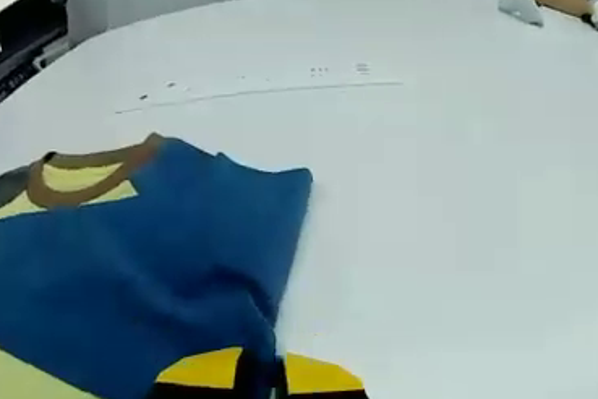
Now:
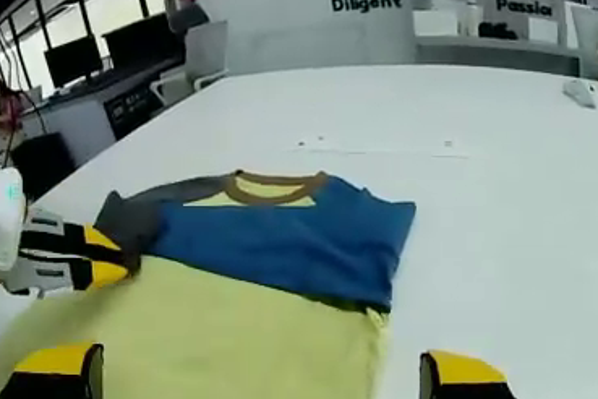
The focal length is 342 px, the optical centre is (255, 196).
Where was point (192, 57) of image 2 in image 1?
[73, 24]
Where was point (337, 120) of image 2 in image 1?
[201, 58]
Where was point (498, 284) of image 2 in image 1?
[499, 335]
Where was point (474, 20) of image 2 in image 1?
out of view
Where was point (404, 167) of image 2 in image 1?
[291, 107]
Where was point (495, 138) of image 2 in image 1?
[429, 55]
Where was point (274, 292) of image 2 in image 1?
[54, 389]
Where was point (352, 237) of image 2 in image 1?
[186, 260]
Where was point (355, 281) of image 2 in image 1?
hidden
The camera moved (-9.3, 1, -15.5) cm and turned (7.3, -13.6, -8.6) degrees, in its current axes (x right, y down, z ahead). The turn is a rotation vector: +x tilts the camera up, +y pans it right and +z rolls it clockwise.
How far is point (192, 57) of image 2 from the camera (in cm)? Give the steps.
In image 1: (73, 24)
Lens distortion: too large to triangulate
Estimated depth ≈ 228.3 cm
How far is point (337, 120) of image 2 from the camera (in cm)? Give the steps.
In image 1: (201, 58)
Lens distortion: too large to triangulate
Estimated depth ≈ 59.5 cm
